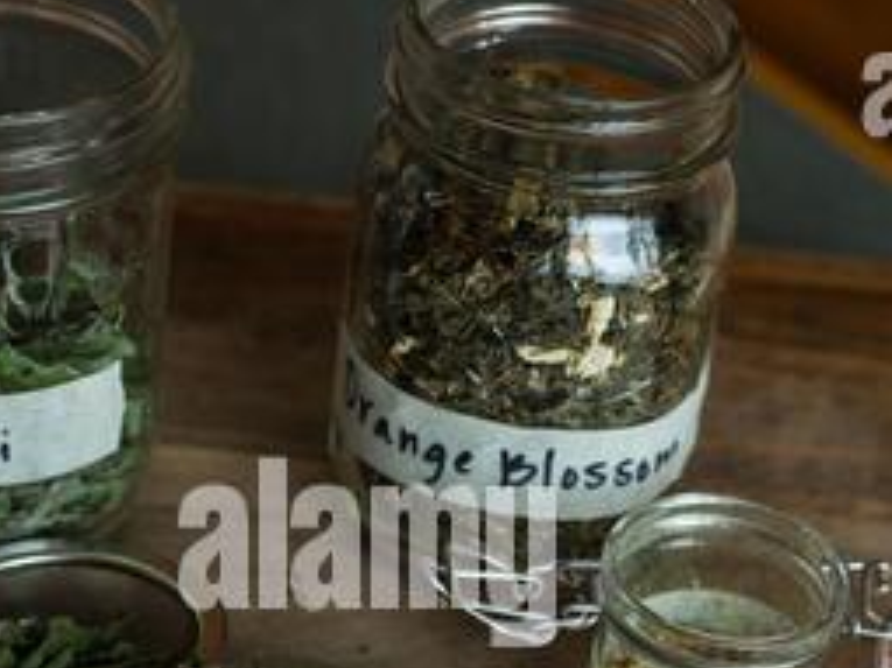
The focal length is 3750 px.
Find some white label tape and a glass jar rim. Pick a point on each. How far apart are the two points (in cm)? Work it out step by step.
White label tape: pixel (508, 445), depth ≈ 76.2 cm
Glass jar rim: pixel (564, 5), depth ≈ 80.5 cm
Gap in the image plane ≈ 9.7 cm
Depth gap = 80.5 - 76.2 = 4.3 cm
Total distance = √(gap in the image plane² + depth gap²) = √(9.7² + 4.3²) = 10.6 cm
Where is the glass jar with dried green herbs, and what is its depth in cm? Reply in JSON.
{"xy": [543, 229], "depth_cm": 74.7}
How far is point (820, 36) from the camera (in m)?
0.88
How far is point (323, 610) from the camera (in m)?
0.79
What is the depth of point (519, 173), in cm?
74.4
